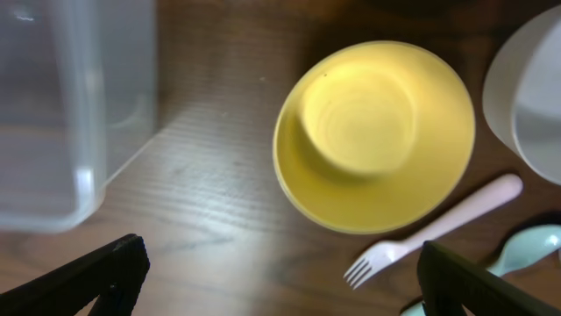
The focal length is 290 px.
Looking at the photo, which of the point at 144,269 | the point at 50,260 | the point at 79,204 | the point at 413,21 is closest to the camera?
the point at 144,269

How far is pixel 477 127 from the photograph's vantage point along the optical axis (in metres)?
0.211

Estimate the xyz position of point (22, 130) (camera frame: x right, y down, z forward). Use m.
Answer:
(-0.192, -0.020, 0.211)

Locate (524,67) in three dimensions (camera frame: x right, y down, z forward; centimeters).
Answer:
(14.0, -5.1, 15.9)

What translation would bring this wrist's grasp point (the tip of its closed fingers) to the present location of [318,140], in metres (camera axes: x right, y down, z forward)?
(0.031, -0.047, 0.118)

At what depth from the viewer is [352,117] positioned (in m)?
0.207

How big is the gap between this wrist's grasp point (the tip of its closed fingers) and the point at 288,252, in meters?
0.166

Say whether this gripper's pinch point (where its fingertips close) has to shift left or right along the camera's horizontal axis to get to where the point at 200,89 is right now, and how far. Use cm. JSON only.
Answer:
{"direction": "left", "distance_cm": 5.5}

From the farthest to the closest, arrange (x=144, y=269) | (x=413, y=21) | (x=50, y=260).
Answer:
(x=50, y=260) > (x=413, y=21) > (x=144, y=269)

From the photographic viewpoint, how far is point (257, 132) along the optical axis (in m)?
0.212

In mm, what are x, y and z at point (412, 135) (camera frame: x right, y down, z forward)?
(99, -16, 208)

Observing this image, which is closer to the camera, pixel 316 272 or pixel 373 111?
pixel 373 111

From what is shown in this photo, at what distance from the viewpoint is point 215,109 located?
207 millimetres

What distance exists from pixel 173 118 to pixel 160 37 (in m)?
0.055

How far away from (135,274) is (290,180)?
0.370 feet

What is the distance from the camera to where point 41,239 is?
0.247 metres

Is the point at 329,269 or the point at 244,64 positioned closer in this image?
the point at 244,64

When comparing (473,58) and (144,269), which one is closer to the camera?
(144,269)

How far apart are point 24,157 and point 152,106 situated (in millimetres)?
114

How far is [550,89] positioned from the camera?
7.86 inches

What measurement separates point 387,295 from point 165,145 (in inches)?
9.57

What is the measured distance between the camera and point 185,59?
19.4 cm

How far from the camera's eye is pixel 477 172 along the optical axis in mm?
224

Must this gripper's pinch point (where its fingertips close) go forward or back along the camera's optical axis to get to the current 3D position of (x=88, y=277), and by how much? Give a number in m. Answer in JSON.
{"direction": "back", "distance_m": 0.026}

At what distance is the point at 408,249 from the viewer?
241mm

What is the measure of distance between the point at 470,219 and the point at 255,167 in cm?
18.1

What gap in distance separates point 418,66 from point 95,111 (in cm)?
22.1
